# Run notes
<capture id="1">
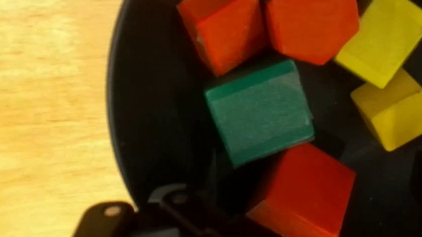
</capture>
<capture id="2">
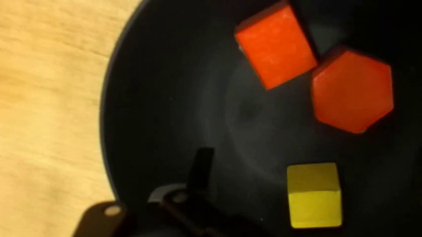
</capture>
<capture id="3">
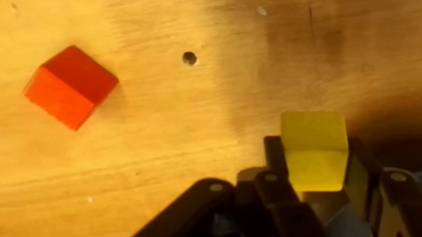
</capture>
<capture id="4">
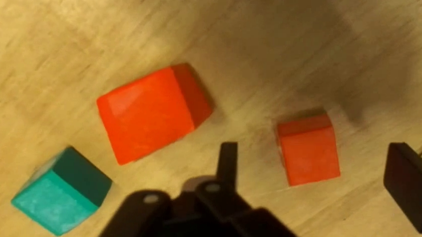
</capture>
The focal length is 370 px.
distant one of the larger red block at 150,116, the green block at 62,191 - The green block
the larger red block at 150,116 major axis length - 5.2 cm
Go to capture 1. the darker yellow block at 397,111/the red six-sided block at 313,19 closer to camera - The red six-sided block
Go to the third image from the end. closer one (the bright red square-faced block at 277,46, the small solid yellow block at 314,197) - The bright red square-faced block
